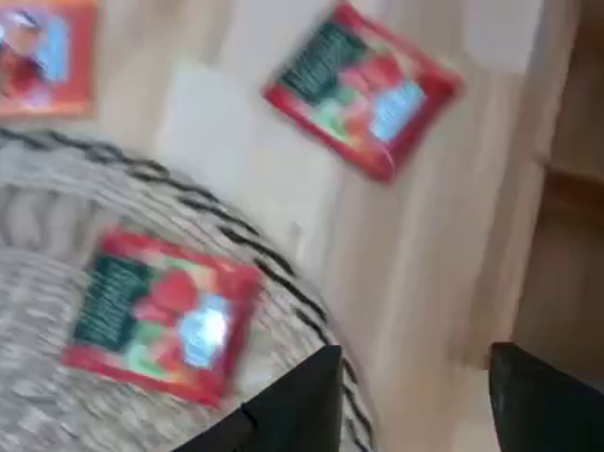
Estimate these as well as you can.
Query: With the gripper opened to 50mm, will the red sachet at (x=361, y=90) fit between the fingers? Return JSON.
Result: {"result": false}
